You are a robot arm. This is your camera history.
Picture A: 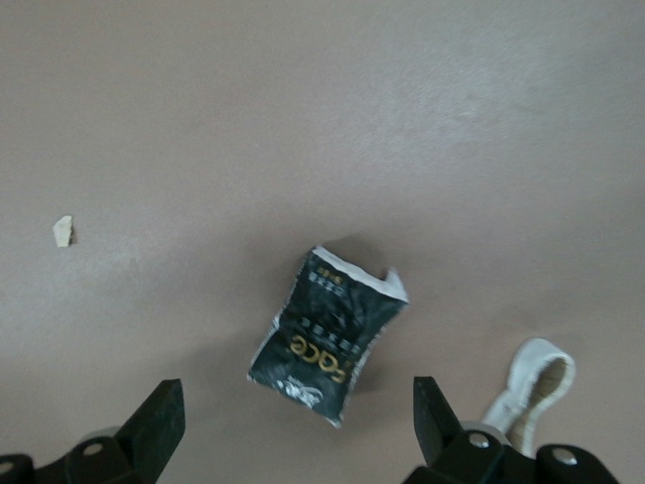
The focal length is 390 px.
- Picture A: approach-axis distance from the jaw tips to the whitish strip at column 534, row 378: 3.3 cm
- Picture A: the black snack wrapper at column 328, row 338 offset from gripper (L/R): 1.3 cm to the right
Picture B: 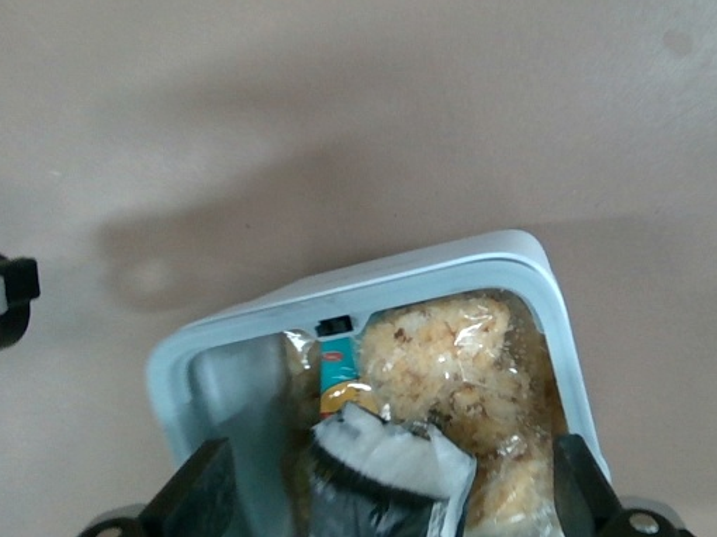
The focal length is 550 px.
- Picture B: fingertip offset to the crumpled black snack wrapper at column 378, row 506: 0.6 cm to the left, 2.3 cm down and 0.5 cm forward
